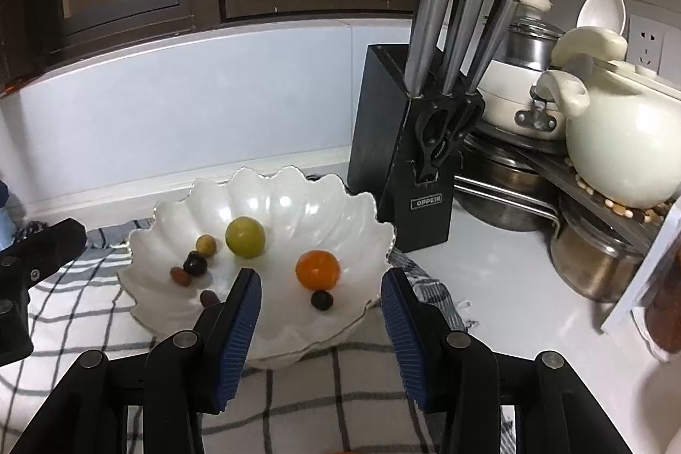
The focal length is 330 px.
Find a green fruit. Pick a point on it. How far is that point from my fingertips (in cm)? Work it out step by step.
Where the fingertips would meet: at (324, 278), depth ≈ 12.9 cm
Green fruit: at (245, 235), depth ≈ 36.7 cm
Ahead = object depth - fingertip depth = 36.7 - 12.9 = 23.8 cm
Right of the fingertips ≈ -8.7 cm
Down from the fingertips ≈ 1.8 cm
Distance = √(ahead² + right² + down²) = √(23.8² + (-8.7)² + 1.8²) = 25.4 cm
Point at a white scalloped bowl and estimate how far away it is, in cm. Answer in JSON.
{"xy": [302, 215], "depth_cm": 41.9}
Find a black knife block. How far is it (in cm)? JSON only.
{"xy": [404, 159], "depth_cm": 33.9}
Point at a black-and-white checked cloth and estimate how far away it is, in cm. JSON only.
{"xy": [341, 398], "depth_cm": 23.8}
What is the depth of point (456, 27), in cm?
23.5
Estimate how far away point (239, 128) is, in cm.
45.8
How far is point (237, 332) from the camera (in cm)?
8.4
